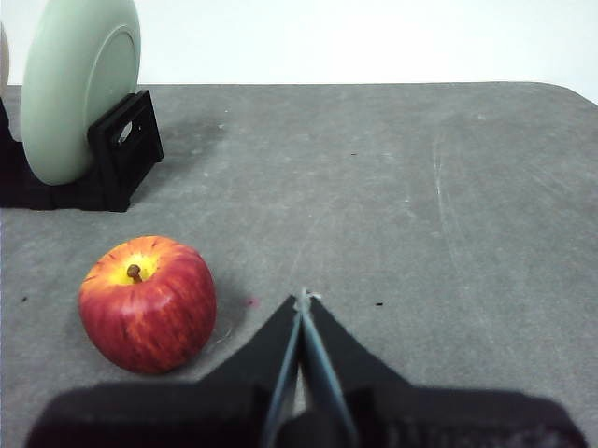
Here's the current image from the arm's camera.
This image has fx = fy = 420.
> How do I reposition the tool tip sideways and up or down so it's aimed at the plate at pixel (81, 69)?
Left 16.8 cm / up 6.5 cm.
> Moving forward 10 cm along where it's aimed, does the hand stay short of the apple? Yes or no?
No.
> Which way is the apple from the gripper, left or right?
Left.
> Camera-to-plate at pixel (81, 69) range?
31.8 cm.
